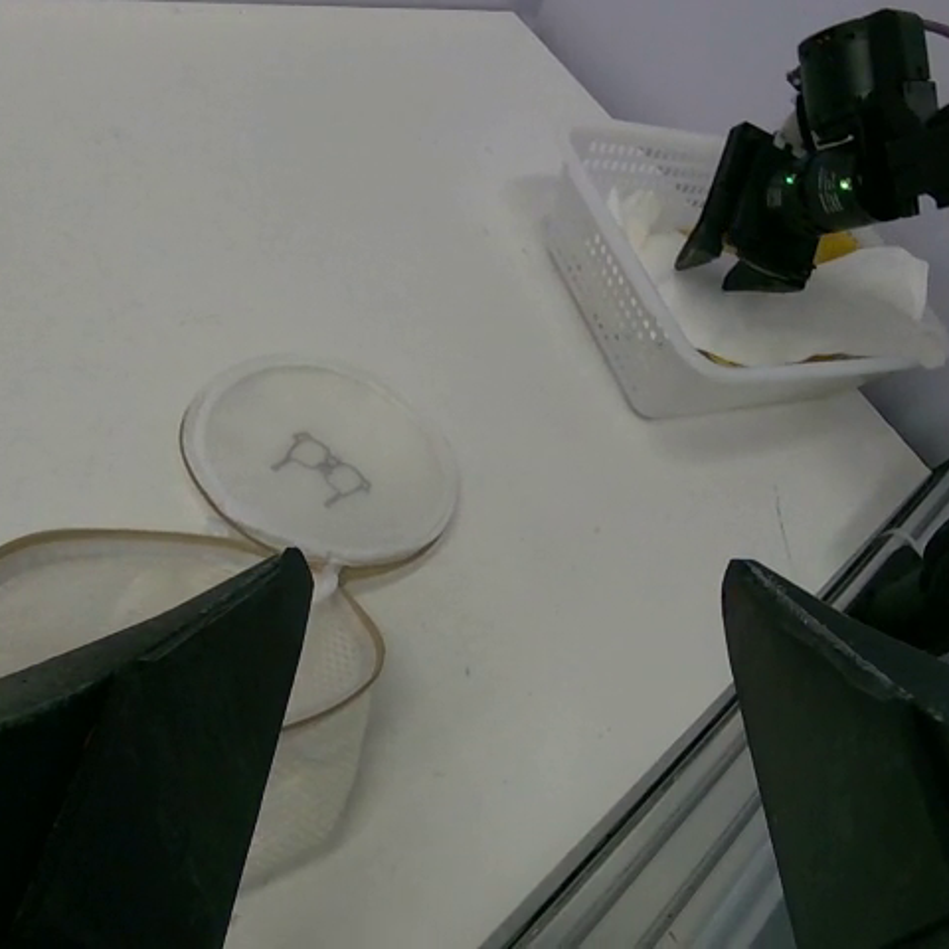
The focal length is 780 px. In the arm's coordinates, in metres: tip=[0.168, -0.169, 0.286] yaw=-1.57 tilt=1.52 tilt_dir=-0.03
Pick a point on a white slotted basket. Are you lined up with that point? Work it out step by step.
White slotted basket: pixel (669, 380)
Where the gripper would land, going straight down: (281, 824)
Error right in the picture ≈ 0.201 m
Error up in the picture ≈ 0.313 m
Picture right, in the arm's axes = (cos(yaw), sin(yaw)) = (cos(-1.57), sin(-1.57)) = (0.001, -1.000)
Picture up, in the arm's axes = (-sin(yaw), cos(yaw)) = (1.000, 0.001)
Move = error right × picture right + error up × picture up = 0.201 × (0.001, -1.000) + 0.313 × (1.000, 0.001) = (0.313, -0.201) m
New position = tip + move = (0.168, -0.169) + (0.313, -0.201) = (0.481, -0.370) m
Length of the move = √(0.313² + (-0.201)²) = 0.372 m
Lined up (within 0.02 m)? 0.372 ≥ 0.02, so no
